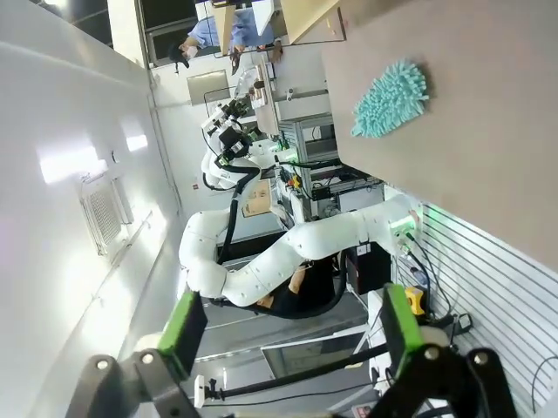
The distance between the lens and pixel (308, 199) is 2523 mm.
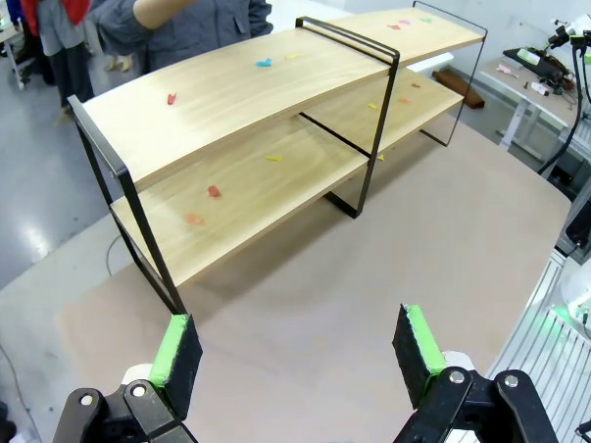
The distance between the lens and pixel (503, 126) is 2770 mm.
